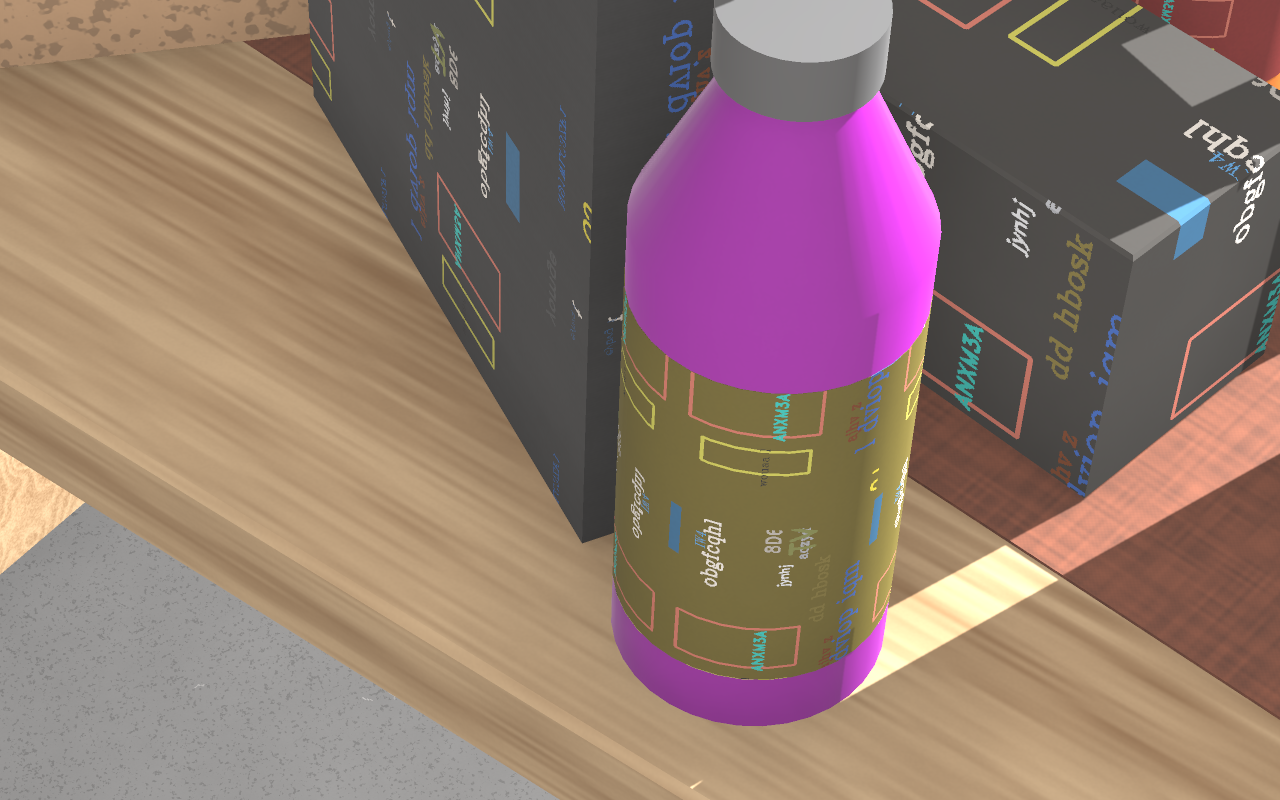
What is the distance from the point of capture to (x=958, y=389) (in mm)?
671

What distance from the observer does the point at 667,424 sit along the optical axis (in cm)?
56.3

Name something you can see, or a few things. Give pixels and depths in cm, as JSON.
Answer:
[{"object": "bottle", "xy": [770, 369], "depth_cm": 54.1}]

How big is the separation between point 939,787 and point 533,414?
117 mm

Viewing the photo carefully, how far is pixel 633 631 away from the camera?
615 mm

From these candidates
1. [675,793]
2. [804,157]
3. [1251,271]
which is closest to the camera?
[804,157]

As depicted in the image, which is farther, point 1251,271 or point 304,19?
point 304,19

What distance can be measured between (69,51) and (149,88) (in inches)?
0.87

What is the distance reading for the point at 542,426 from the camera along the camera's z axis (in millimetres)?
646

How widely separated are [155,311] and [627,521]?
0.148 metres

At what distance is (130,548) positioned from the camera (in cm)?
163.3

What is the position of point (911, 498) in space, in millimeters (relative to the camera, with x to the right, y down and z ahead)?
(58, 21, 659)

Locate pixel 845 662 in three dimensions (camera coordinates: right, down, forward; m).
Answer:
(0.041, 0.052, 0.612)

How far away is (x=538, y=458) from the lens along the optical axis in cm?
65.6

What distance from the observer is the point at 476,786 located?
153.4 cm

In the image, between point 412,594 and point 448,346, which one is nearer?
point 412,594

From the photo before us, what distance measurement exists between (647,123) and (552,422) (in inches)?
3.67

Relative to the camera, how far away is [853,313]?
0.535 m
